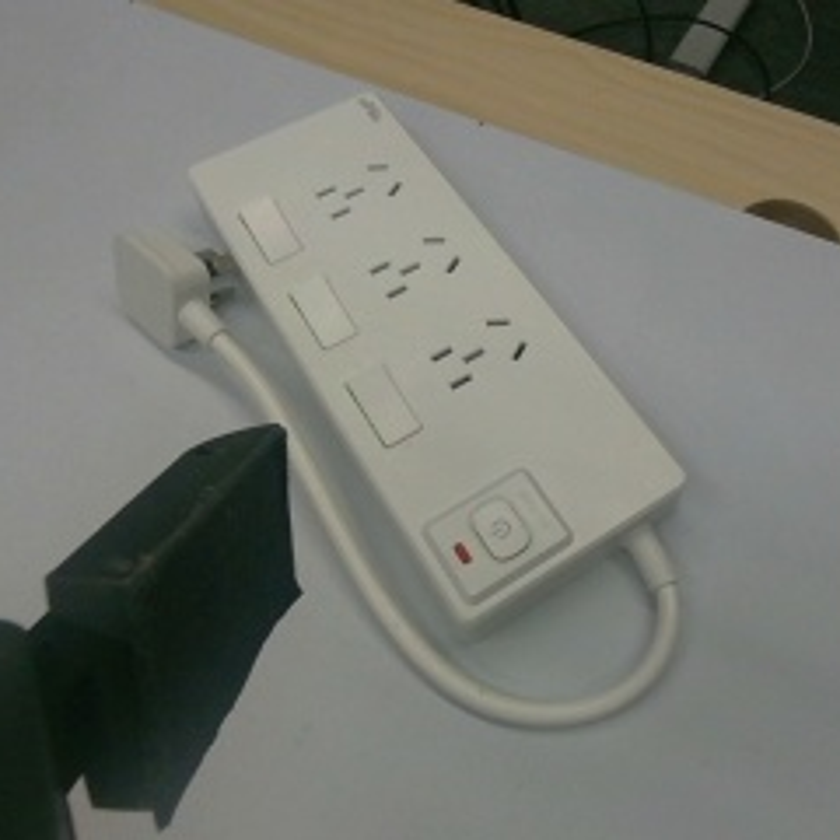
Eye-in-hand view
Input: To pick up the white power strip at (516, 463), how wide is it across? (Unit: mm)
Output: roughly 84 millimeters
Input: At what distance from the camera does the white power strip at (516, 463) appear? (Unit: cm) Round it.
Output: roughly 24 centimeters
